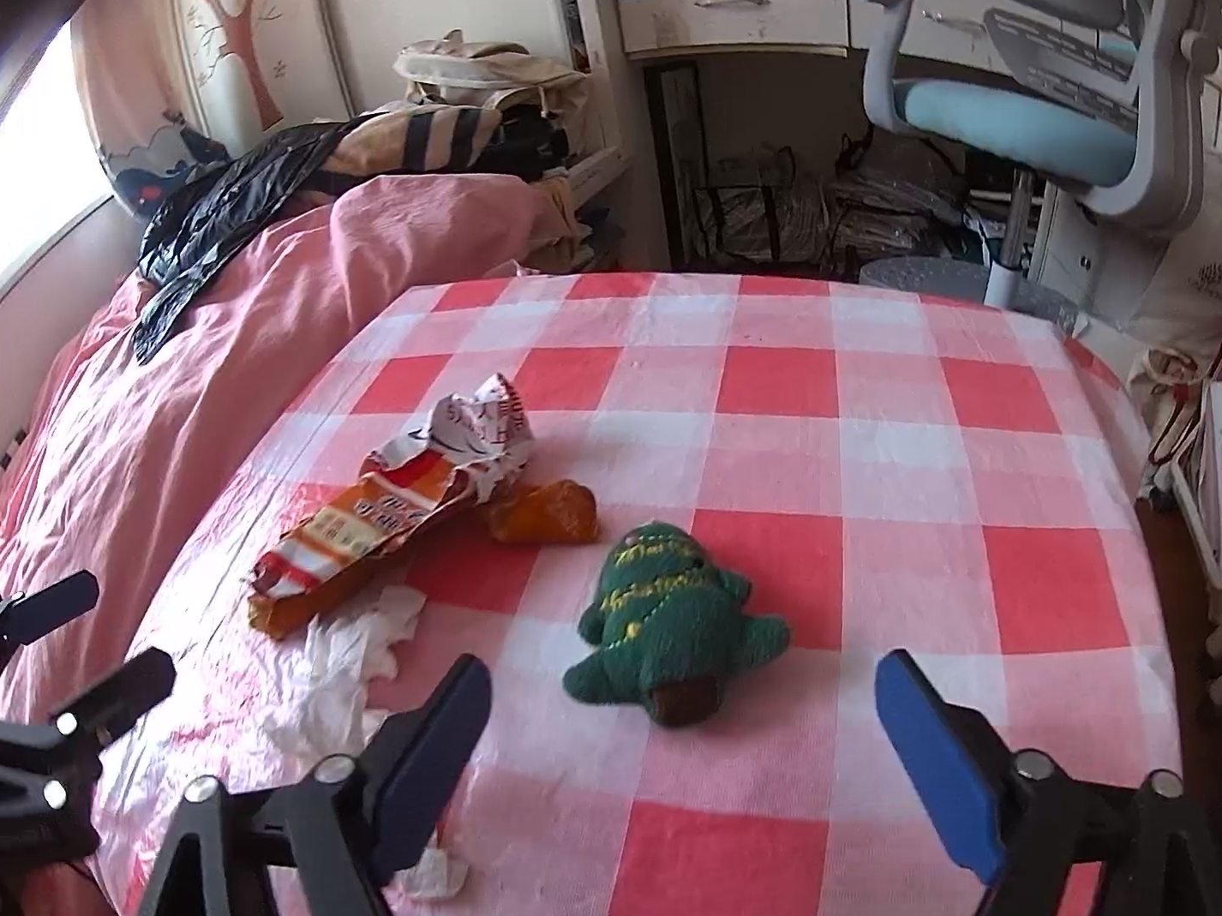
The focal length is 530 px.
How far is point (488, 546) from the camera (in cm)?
19.8
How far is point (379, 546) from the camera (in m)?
0.165
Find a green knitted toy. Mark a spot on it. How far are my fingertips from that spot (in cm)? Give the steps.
Where the fingertips would meet: pixel (686, 665), depth ≈ 12.9 cm
Green knitted toy: pixel (670, 623), depth ≈ 14.2 cm
Forward = object depth − fingertip depth = 14.2 − 12.9 = 1.3 cm
Right of the fingertips ≈ -0.4 cm
Down from the fingertips ≈ -0.9 cm
Straight-line distance = √(forward² + right² + down²) = √(1.3² + (-0.4)² + (-0.9)²) = 1.6 cm
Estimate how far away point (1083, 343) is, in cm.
58.8
